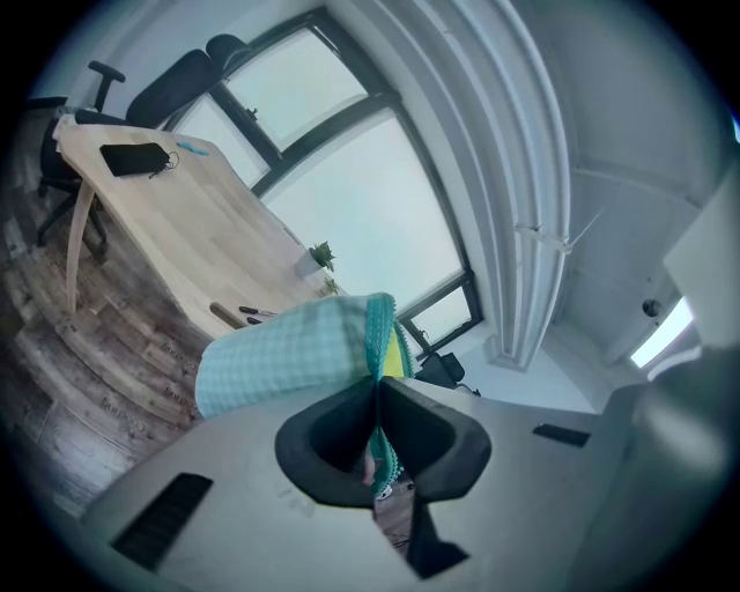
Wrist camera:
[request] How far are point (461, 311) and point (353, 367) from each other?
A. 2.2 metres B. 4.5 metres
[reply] A. 2.2 metres
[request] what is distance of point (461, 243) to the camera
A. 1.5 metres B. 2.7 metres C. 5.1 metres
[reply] A. 1.5 metres
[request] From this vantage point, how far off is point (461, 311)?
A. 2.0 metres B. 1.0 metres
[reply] A. 2.0 metres
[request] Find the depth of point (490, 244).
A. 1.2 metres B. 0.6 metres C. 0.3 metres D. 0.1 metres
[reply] A. 1.2 metres
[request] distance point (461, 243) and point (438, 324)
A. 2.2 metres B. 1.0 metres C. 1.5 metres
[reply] B. 1.0 metres
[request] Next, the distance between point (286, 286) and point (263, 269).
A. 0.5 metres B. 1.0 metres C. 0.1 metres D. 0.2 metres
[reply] C. 0.1 metres
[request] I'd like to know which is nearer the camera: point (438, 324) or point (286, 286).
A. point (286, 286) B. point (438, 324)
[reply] A. point (286, 286)
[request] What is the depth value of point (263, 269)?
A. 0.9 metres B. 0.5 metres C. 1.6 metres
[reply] B. 0.5 metres
